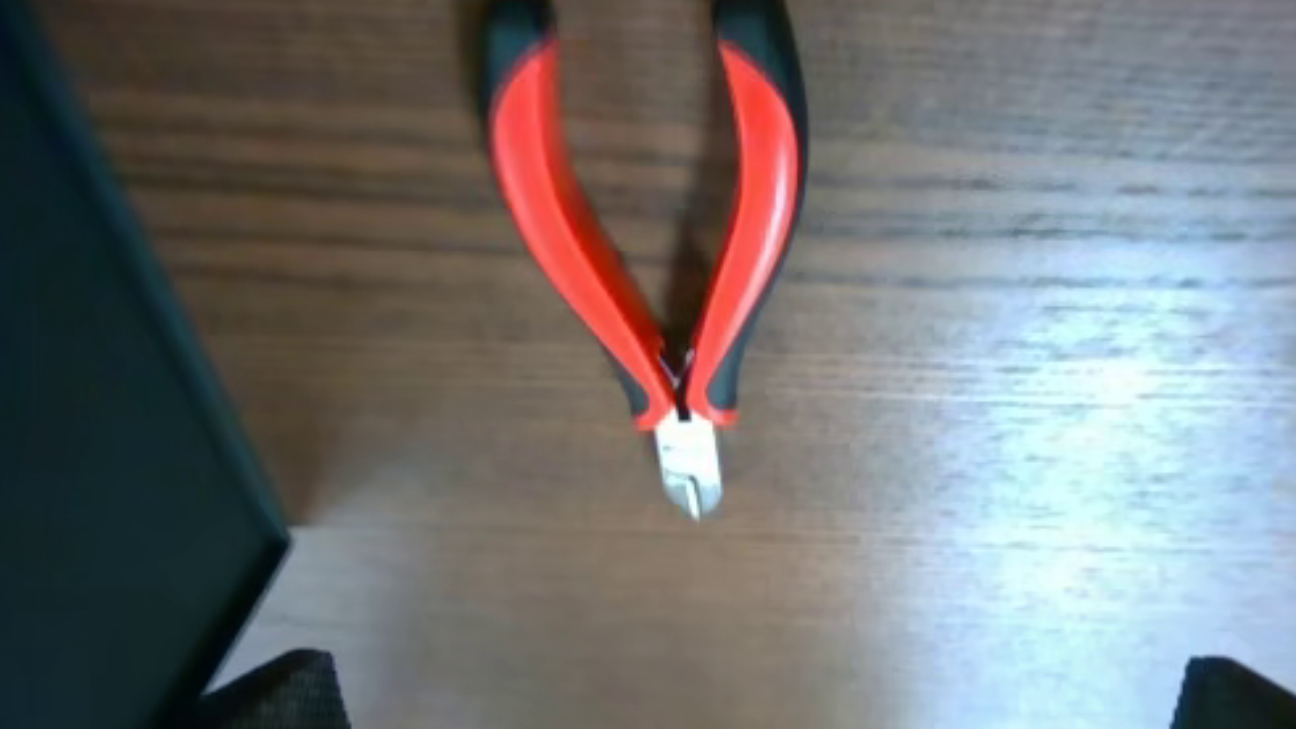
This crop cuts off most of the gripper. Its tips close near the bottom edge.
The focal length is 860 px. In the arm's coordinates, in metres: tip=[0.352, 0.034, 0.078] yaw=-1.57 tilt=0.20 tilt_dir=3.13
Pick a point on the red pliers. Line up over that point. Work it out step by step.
Red pliers: pixel (679, 392)
Going straight down, the gripper lands at: (761, 327)
Offset right in the picture ~ -0.016 m
Offset up in the picture ~ -0.015 m
Picture right, in the arm's axes = (cos(yaw), sin(yaw)) = (cos(-1.57), sin(-1.57)) = (0.001, -1.000)
Picture up, in the arm's axes = (-sin(yaw), cos(yaw)) = (1.000, 0.001)
Move = offset right * picture right + offset up * picture up = -0.016 * (0.001, -1.000) + (-0.015) * (1.000, 0.001) = (-0.015, 0.016) m
Target = tip + move = (0.352, 0.034) + (-0.015, 0.016) = (0.337, 0.050) m
Length of the move = sqrt((-0.015)**2 + 0.016**2) = 0.022 m
Lined up to begin with (within 0.02 m)? 0.022 >= 0.02, so no
